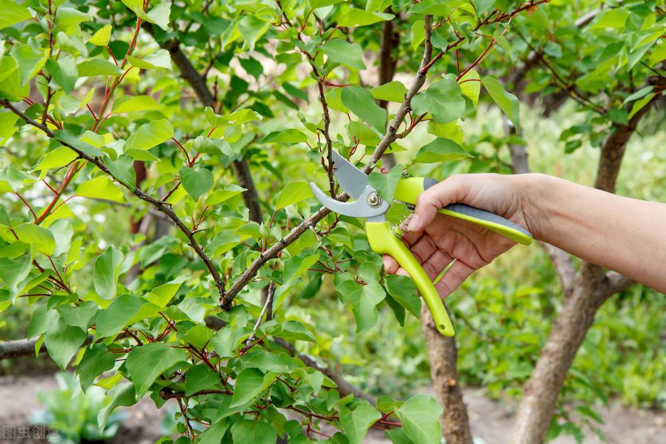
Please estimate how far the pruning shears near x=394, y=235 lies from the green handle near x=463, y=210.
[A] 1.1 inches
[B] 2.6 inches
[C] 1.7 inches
B
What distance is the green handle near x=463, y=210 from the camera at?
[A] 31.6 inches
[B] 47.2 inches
A
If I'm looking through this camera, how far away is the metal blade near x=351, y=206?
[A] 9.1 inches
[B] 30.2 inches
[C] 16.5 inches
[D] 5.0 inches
B
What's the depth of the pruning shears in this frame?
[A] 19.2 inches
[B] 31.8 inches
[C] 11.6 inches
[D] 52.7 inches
B
